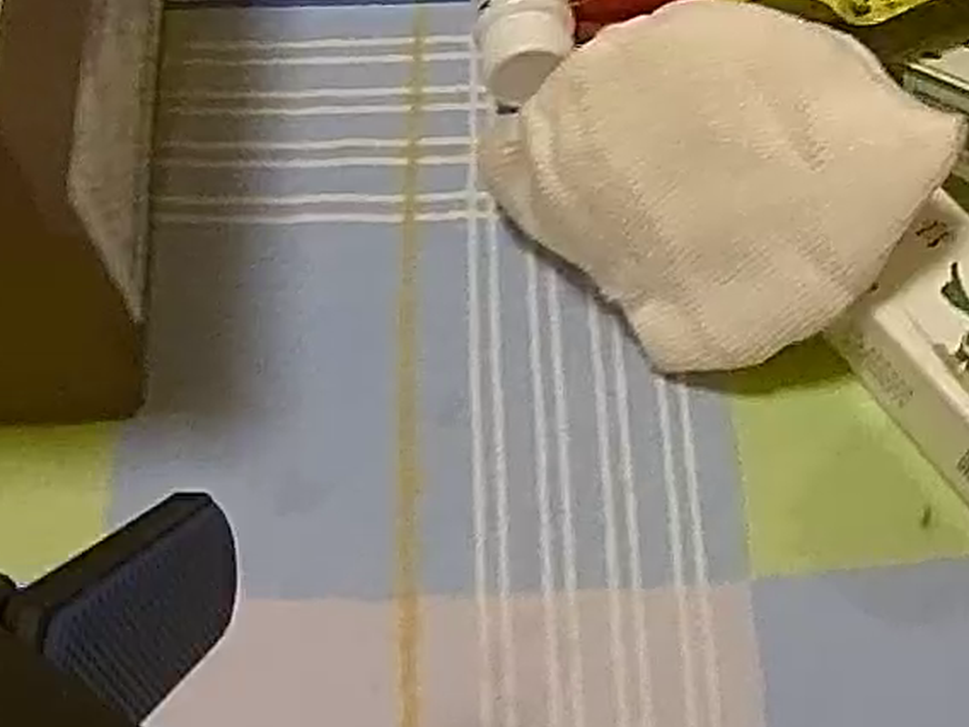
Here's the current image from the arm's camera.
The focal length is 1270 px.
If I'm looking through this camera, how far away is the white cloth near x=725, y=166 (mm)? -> about 269 millimetres
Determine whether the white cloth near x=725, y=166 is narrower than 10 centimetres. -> yes
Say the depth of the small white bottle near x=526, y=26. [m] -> about 0.327 metres
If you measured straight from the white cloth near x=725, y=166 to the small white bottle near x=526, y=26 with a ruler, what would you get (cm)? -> about 8.4 centimetres
